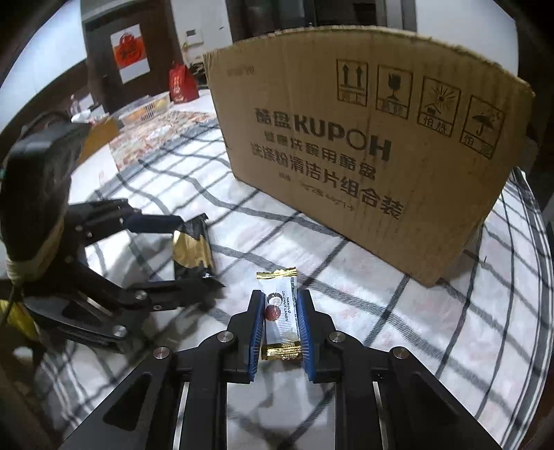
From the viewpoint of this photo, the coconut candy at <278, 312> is 4.6in away.
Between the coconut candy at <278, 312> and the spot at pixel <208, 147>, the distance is 12.2in.
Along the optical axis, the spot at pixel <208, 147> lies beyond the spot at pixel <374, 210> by 7.7in.
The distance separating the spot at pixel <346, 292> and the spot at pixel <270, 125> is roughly 5.2in.
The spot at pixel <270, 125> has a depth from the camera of 5.5in.
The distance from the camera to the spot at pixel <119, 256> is 7.4in.
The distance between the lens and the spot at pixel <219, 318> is 5.5in.
